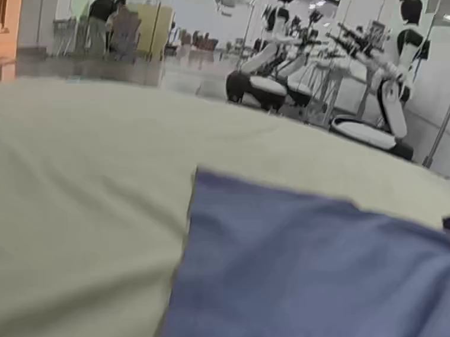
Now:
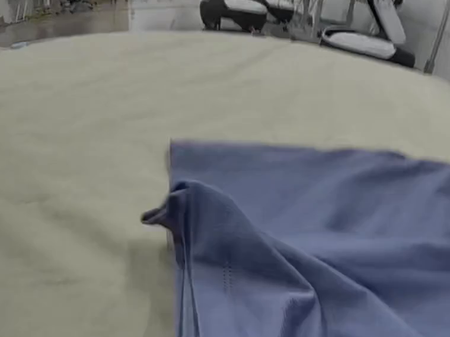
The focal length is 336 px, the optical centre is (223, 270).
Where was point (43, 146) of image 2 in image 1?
[110, 152]
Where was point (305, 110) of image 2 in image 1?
[293, 168]
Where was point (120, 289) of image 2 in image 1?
[163, 226]
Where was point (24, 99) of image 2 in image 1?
[90, 120]
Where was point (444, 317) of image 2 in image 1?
[361, 280]
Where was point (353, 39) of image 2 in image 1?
[359, 129]
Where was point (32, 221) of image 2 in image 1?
[107, 188]
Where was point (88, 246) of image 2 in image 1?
[144, 205]
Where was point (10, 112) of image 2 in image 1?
[80, 126]
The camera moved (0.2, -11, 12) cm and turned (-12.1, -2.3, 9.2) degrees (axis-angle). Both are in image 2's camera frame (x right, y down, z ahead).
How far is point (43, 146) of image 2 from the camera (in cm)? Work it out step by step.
Match in image 1: (110, 152)
Lens distortion: too large to triangulate
Estimated depth ≈ 28.8 cm
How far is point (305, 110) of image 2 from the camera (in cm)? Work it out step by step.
Match in image 1: (293, 168)
Lens distortion: too large to triangulate
Estimated depth ≈ 38.7 cm
